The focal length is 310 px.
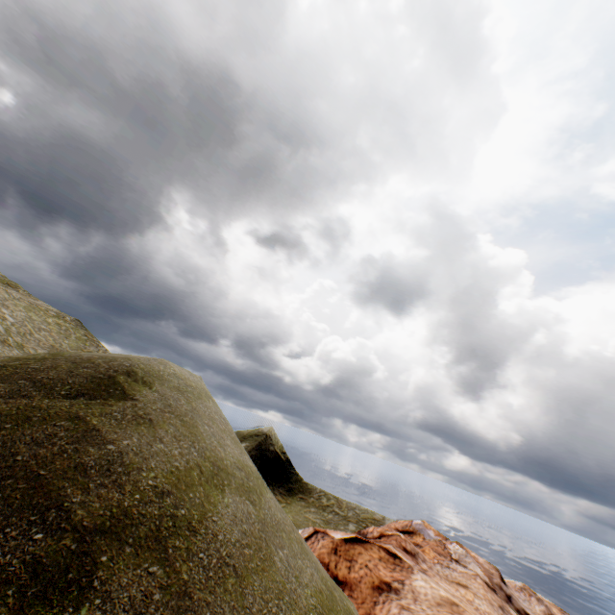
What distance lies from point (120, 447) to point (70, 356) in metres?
4.31

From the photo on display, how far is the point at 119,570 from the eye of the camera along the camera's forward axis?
421 cm

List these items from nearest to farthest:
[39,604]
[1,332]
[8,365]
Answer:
[39,604] < [8,365] < [1,332]

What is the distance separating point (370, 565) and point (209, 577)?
10453mm

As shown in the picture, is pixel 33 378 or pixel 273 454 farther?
pixel 273 454

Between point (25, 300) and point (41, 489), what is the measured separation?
42.0 m

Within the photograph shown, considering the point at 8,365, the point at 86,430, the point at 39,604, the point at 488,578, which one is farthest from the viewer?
the point at 488,578

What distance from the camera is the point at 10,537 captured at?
395cm

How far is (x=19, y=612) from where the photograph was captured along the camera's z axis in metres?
3.42

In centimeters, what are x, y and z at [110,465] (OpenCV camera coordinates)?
(-346, 277, 538)

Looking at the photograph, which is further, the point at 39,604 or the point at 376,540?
the point at 376,540

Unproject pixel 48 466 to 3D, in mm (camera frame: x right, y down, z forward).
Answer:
(-4145, 2546, 4922)

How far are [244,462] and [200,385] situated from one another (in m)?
3.43

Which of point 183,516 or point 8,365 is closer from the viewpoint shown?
point 183,516

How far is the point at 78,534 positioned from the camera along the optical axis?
168 inches

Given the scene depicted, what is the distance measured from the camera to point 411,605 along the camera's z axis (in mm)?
10422

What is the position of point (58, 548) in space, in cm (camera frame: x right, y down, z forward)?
(-328, 316, 404)

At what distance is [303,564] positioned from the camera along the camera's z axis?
7660 mm

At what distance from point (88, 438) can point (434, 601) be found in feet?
41.9

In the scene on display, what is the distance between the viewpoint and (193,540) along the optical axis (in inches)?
207

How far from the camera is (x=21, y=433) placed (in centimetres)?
535

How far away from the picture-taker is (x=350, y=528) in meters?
22.7

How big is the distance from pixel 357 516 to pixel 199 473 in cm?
2279
